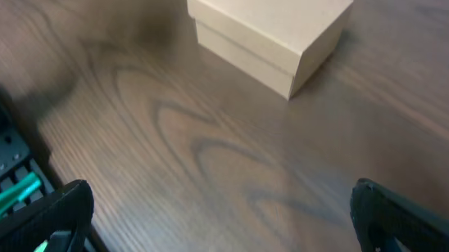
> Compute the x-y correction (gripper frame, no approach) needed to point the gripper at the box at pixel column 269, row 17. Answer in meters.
right by 0.064, up by 0.030
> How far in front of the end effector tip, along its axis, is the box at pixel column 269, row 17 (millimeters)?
291
